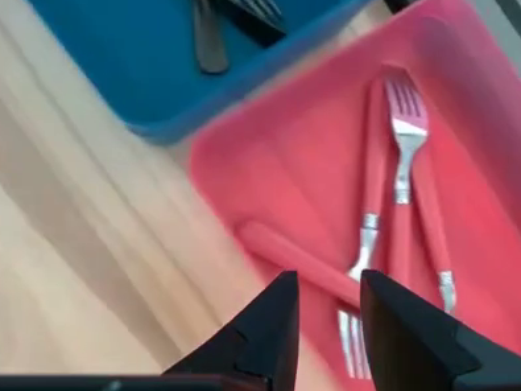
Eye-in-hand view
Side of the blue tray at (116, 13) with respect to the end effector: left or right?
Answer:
left
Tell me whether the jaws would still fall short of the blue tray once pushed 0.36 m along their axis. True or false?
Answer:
False
